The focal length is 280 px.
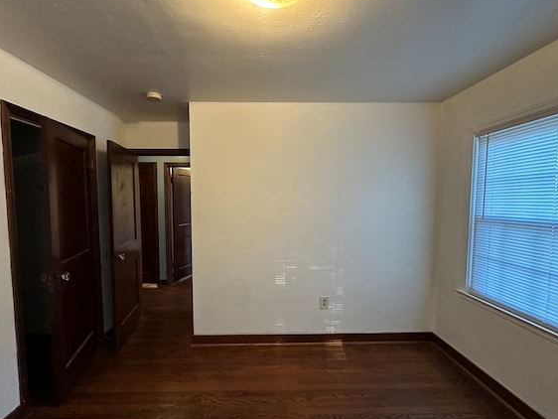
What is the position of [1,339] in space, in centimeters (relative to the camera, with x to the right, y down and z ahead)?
(-165, 77, 157)

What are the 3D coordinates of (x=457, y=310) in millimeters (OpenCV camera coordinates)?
(1554, 886, 2527)

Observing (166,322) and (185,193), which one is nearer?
(166,322)

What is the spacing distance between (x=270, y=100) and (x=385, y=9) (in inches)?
53.8

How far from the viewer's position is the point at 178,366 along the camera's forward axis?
233 cm

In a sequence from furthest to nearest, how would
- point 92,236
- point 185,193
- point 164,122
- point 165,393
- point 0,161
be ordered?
1. point 185,193
2. point 164,122
3. point 92,236
4. point 165,393
5. point 0,161

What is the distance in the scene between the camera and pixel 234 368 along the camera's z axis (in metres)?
2.33

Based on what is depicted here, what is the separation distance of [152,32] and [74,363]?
2.35 m

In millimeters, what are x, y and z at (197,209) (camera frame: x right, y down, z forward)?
(-778, 6, 2614)

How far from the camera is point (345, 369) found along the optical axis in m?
2.36

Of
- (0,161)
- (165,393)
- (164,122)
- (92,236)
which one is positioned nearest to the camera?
(0,161)

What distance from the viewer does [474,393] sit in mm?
2107

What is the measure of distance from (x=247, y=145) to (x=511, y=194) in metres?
2.06

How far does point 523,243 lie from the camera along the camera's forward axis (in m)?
1.94

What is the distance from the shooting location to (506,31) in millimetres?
1570

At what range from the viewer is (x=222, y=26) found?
4.73 ft

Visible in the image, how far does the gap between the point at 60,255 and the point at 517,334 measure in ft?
10.3

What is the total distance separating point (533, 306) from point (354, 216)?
4.52 feet

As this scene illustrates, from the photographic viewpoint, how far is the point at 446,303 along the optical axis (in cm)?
268

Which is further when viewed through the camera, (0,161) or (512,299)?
(512,299)

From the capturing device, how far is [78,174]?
7.20 ft

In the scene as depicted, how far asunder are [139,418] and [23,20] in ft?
7.69
